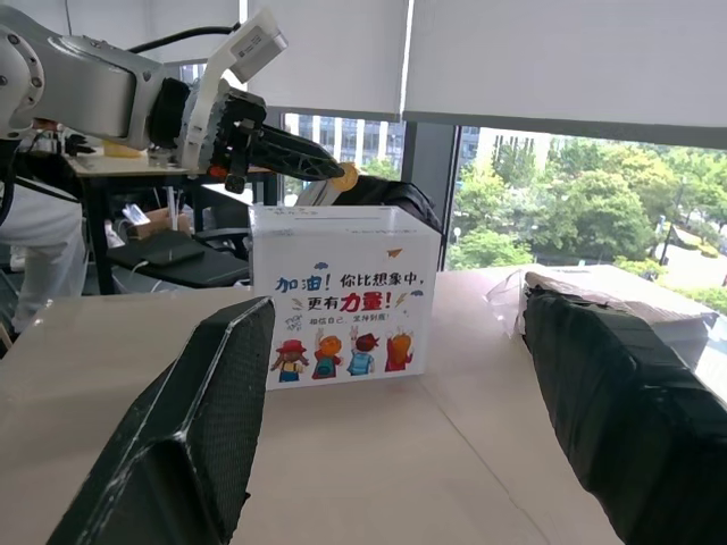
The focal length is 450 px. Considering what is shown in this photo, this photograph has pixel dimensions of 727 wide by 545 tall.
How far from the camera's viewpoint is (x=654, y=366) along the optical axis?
65 mm

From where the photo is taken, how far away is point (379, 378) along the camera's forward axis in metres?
0.403

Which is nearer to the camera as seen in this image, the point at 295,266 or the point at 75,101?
the point at 75,101

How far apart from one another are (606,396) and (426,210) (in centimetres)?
87.8

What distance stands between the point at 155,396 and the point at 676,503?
0.241 ft

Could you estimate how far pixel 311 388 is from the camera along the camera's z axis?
0.407m

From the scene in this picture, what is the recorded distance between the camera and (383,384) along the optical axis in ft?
1.372

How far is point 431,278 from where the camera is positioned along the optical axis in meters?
0.394

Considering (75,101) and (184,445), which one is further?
(75,101)

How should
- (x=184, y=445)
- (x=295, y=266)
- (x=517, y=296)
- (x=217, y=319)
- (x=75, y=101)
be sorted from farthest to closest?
(x=517, y=296), (x=295, y=266), (x=75, y=101), (x=217, y=319), (x=184, y=445)

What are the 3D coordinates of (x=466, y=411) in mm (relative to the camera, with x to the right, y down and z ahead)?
(100, 121, 389)

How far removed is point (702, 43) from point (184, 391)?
2.264 ft

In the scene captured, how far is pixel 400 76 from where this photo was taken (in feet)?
3.385

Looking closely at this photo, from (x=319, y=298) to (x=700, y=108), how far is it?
51.3 centimetres

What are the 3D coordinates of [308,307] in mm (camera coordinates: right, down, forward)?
(-36, 29, 378)

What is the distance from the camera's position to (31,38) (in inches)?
10.19

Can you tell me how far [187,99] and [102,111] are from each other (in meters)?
0.055

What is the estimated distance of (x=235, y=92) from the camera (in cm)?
31.1

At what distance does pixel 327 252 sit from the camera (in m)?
0.372

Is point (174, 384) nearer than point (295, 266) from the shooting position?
Yes

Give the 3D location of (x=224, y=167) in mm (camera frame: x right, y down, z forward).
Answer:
(-93, -77, 330)

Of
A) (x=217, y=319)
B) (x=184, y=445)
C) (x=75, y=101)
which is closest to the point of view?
(x=184, y=445)
